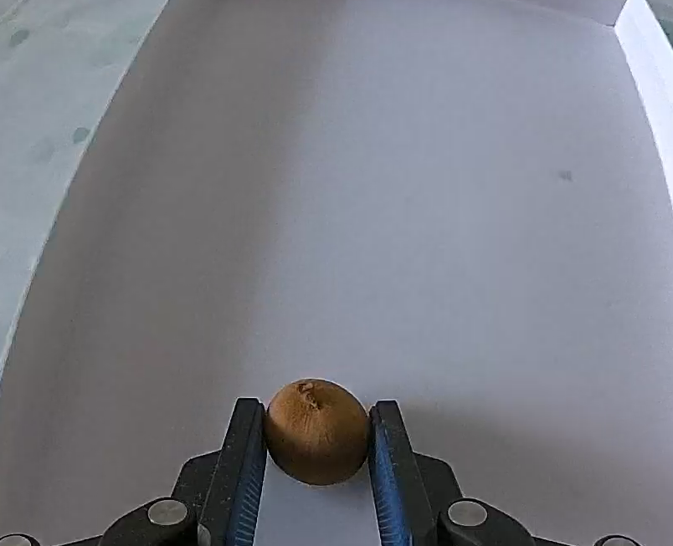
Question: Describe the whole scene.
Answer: Two black gripper fingers with blue ridged inner surfaces hold a round brown fruit that looks like a kiwi. Beneath it is a plain whitish-grey box or tray with raised sides and nothing else in it. A pale surface with faint greenish spots can be seen beyond the left edge.

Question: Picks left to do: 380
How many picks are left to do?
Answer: There are 380 picks left to do.

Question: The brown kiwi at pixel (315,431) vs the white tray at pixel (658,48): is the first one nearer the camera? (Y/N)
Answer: Y

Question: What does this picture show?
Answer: A gripper is holding a round brown fruit, which looks like a kiwi, between its two fingers over a pale, otherwise empty tray or box.

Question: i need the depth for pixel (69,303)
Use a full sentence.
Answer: Relative to the camera, pixel (69,303) sits at a depth of 6 inches.

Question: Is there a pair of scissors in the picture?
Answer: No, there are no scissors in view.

